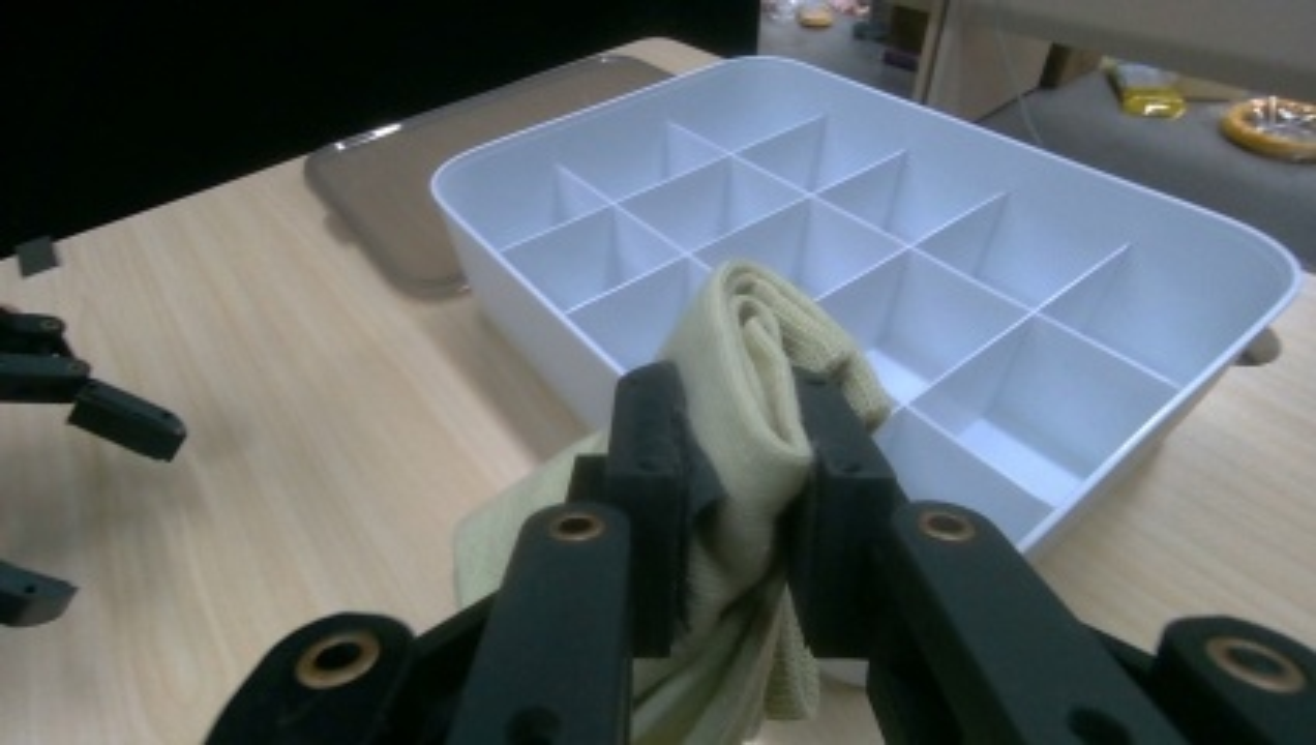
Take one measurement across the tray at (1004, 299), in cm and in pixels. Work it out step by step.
Actual size ≈ 32.0 cm
Opposite edges: (442, 169), (1202, 391)
Apparent size = √((1202 - 442)² + (391 - 169)²) = 792 px
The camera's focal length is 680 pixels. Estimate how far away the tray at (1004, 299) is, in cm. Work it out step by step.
Depth = focal length × actual size / apparent size = 680 × 32.0 / 792 = 27.5 cm
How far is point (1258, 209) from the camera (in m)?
1.650
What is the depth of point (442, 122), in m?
0.550
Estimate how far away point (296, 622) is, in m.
0.255
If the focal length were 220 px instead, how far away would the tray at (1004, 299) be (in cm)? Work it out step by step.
Depth = focal length × actual size / apparent size = 220 × 32.0 / 792 = 8.9 cm
